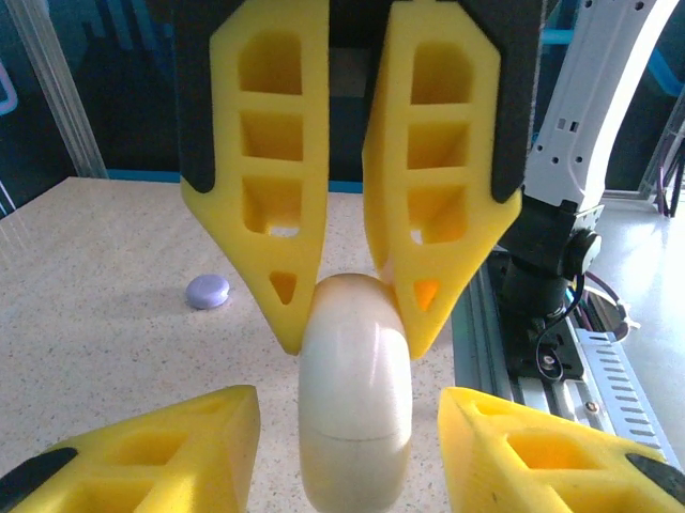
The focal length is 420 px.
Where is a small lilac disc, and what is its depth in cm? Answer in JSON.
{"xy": [208, 291], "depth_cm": 48.1}
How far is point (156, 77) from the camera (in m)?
0.716
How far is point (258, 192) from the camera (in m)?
0.078
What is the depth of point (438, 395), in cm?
38.2
